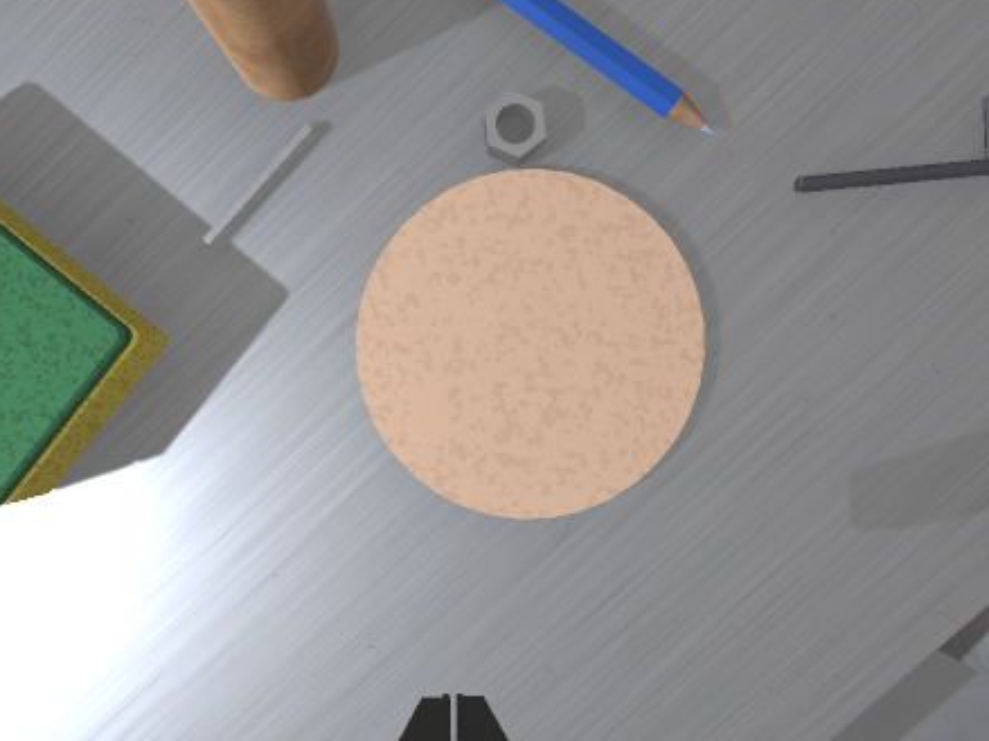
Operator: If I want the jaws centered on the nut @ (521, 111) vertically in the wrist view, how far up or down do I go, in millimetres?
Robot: A correction of 143 millimeters up.
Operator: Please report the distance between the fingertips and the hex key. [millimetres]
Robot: Close to 195 millimeters.
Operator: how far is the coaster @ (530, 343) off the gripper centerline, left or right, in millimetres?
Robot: It's 23 millimeters right.
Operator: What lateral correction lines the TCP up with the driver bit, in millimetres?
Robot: 55 millimeters left or so.
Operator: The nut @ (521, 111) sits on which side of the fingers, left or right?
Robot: Should be right.
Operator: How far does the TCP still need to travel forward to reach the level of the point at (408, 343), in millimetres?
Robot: Close to 68 millimeters.
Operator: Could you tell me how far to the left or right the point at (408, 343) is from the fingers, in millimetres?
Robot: It's 12 millimeters left.
